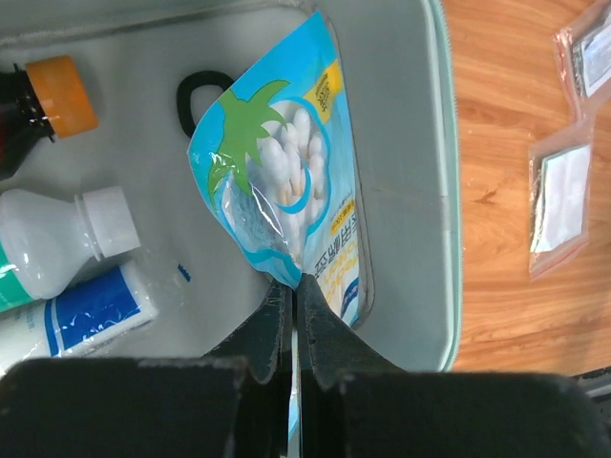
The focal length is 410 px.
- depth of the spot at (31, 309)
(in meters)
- Around 0.174 m.
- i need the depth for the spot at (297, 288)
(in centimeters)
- Around 12.4 cm.
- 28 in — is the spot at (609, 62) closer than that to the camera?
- Yes.
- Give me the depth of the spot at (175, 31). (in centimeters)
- Around 18.9 cm.
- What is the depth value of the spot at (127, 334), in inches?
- Around 8.4 in.
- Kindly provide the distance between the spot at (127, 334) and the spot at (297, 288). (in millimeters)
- Around 133 mm.
